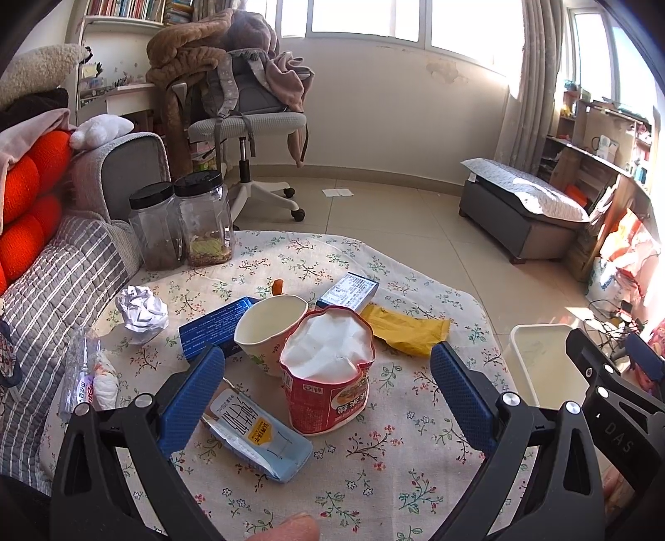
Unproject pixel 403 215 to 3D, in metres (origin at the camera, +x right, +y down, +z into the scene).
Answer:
(0.409, -0.324, 1.307)

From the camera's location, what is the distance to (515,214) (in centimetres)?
92.9

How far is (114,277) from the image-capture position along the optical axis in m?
0.36

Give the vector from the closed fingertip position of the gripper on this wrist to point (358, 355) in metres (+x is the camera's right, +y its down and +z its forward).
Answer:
(0.027, 0.034, 0.084)

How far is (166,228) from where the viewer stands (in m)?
0.40

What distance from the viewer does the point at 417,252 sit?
1016mm

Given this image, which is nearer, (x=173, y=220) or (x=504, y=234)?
(x=173, y=220)

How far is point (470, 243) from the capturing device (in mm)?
1112

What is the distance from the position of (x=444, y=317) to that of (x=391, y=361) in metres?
0.12

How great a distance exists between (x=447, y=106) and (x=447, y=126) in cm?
15.0

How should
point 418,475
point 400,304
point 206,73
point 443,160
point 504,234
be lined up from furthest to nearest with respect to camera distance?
point 443,160 > point 504,234 > point 206,73 > point 400,304 > point 418,475

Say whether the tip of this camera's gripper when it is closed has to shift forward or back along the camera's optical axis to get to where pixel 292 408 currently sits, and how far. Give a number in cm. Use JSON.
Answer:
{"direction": "forward", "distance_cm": 8.3}

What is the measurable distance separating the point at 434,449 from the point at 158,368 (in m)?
0.35

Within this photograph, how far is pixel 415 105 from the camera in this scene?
1.37m

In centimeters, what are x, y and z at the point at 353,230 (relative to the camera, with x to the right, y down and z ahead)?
(11.7, -20.4, 113.6)

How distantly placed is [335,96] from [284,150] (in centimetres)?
53.7

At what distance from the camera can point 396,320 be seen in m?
0.35

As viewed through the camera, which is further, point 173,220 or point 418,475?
point 173,220

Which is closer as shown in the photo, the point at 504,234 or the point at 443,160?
the point at 504,234

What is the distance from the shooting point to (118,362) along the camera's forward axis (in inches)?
10.27

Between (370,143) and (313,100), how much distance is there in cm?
49.6

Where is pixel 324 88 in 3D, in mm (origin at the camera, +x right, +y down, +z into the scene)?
(-17, -1241, 1371)

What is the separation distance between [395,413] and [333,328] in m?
0.12

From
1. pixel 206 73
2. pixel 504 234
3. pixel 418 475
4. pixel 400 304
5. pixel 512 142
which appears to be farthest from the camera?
pixel 512 142

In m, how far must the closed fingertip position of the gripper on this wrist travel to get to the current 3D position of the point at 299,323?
0.12

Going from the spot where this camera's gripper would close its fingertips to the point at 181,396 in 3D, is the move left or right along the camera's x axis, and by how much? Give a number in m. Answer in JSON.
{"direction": "left", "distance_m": 0.049}

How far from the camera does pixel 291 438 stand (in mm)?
196
